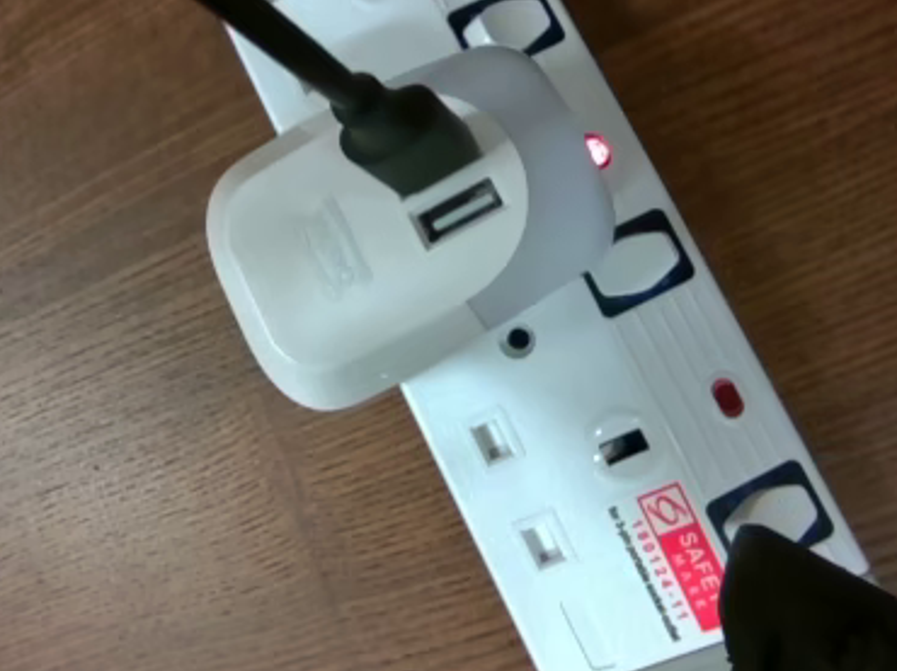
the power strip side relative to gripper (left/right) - Right.
